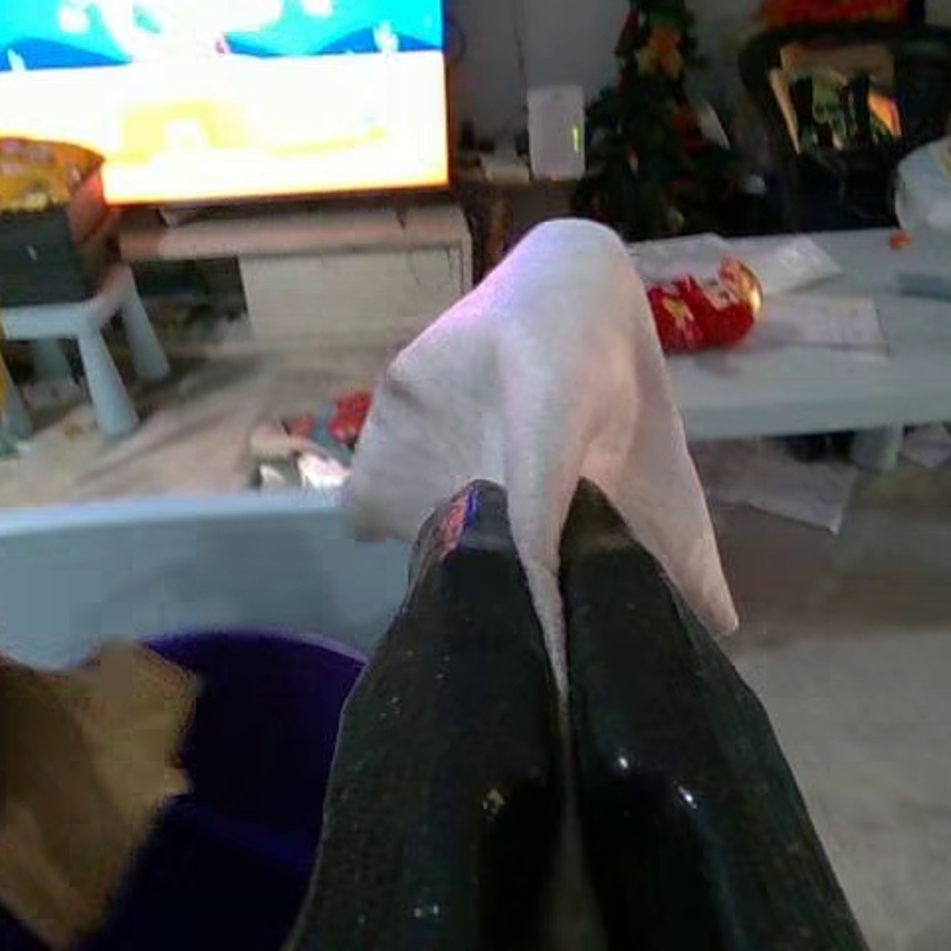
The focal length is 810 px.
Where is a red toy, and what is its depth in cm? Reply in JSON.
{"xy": [698, 316], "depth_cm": 93.0}
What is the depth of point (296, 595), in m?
0.475
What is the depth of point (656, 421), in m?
0.116
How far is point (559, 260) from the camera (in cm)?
10.4
